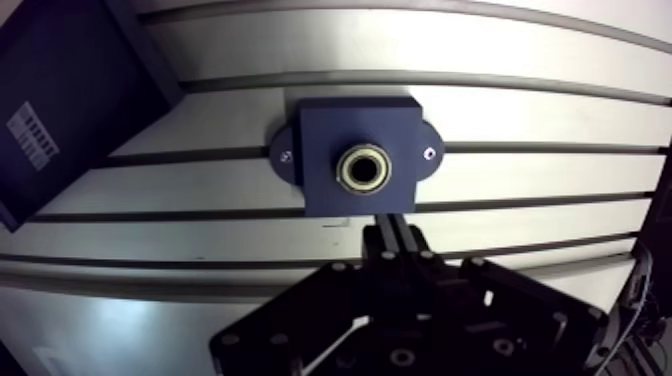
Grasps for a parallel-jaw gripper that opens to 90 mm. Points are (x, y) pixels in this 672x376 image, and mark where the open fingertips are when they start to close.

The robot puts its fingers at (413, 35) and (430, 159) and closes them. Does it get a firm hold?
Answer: No

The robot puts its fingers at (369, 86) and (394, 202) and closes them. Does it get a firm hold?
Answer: Yes

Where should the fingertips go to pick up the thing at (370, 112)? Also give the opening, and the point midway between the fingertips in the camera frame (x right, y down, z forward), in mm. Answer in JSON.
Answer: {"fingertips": [[291, 208], [301, 87]], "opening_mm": 89, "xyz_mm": [-17, -27, 256]}

